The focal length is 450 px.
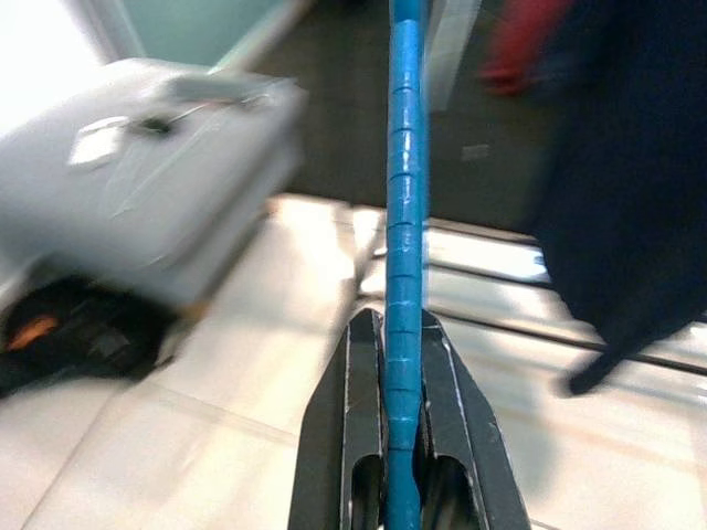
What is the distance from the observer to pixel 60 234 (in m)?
0.84

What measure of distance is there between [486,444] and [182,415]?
96.8cm

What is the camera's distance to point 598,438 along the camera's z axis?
2.629ft

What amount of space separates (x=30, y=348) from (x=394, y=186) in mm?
1109

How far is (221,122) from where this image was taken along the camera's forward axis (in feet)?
3.06

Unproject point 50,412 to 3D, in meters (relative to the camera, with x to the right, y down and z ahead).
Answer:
(-0.632, 0.307, 0.944)

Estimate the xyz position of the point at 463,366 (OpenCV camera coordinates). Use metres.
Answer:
(0.019, 0.018, 0.080)

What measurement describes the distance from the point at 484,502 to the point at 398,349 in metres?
0.03

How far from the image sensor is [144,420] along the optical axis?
91.7 centimetres

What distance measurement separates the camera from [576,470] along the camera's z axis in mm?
772

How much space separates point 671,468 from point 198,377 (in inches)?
35.38

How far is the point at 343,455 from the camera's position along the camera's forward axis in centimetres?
6.5

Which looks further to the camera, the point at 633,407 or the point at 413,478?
the point at 633,407

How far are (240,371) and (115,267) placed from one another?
325mm

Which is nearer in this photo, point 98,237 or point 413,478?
point 413,478

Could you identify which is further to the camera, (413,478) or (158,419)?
(158,419)

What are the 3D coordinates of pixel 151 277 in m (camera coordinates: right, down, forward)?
(-0.381, 0.024, 0.853)

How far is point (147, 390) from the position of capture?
0.96m

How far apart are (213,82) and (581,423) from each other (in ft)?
3.34

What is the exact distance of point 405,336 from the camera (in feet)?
0.26

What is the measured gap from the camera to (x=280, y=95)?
0.98m
